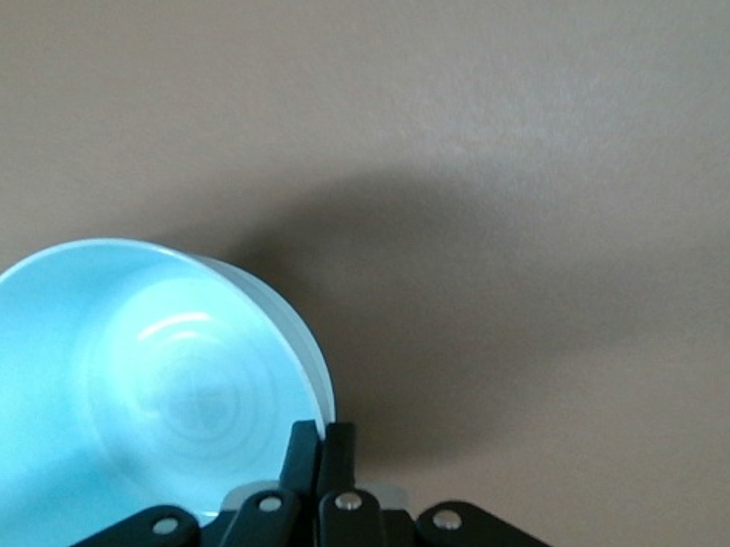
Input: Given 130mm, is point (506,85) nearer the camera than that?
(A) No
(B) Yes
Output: A
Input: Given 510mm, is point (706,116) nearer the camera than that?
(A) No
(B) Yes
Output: B
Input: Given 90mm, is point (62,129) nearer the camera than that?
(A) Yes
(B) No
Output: B
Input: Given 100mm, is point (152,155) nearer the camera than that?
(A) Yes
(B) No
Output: B
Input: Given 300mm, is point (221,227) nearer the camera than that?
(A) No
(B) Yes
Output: B
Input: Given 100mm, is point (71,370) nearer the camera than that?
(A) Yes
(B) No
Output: B
